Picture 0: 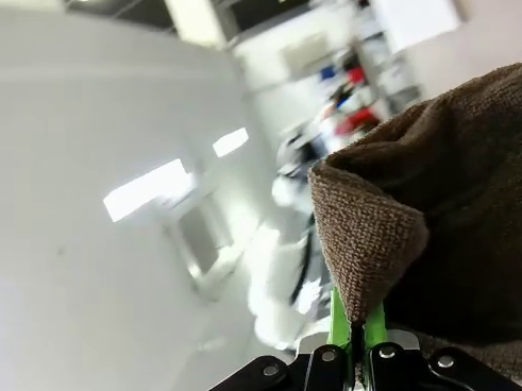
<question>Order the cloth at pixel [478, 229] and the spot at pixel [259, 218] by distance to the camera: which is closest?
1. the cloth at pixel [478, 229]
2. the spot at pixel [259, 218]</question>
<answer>1.</answer>
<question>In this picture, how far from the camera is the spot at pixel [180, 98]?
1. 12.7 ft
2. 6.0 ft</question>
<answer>1.</answer>
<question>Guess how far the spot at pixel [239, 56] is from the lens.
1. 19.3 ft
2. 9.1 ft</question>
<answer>1.</answer>
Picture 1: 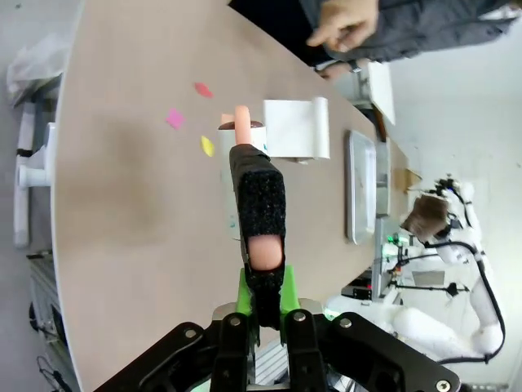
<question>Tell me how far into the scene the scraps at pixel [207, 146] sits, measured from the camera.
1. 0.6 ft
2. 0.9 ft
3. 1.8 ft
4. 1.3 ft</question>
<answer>4.</answer>
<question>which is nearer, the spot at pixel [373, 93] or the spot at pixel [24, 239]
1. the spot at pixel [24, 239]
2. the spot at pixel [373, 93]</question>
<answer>1.</answer>
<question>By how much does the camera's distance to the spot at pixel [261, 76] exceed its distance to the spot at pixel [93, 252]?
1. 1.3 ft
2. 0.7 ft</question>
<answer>2.</answer>
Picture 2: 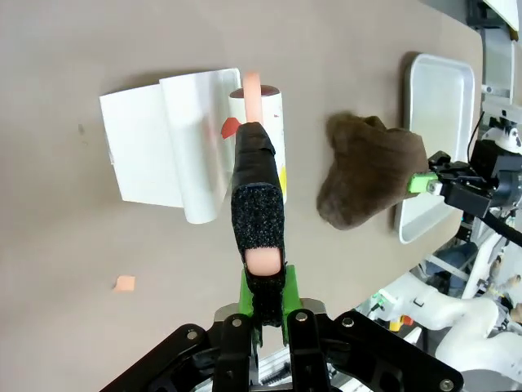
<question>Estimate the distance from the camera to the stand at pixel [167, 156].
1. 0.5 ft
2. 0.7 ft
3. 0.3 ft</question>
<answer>2.</answer>
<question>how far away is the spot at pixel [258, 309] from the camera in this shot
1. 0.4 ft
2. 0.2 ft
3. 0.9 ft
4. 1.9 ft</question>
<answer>1.</answer>
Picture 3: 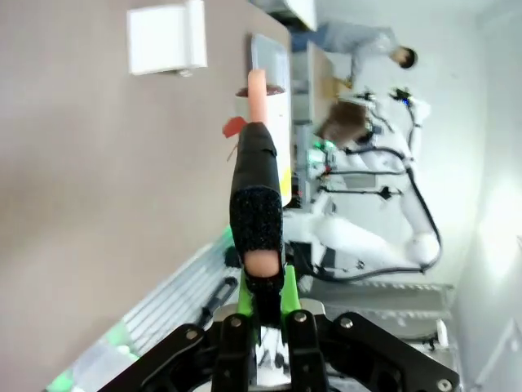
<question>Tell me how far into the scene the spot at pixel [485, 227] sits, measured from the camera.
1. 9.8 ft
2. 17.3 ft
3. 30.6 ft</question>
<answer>1.</answer>
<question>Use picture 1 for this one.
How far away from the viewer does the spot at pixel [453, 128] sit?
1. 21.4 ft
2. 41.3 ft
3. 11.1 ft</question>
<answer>3.</answer>
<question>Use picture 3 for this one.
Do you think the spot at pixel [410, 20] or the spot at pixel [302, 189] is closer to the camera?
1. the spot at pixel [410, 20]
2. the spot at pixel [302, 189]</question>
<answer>2.</answer>
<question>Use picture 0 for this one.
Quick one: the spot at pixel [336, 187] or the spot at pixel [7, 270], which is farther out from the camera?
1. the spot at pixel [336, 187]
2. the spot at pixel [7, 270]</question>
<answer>2.</answer>
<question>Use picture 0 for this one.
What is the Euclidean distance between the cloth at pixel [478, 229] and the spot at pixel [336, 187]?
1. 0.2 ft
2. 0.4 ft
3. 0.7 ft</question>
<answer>1.</answer>
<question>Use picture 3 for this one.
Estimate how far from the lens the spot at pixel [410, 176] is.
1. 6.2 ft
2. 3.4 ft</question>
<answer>2.</answer>
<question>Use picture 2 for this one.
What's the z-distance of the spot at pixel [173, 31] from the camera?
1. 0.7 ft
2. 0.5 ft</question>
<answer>1.</answer>
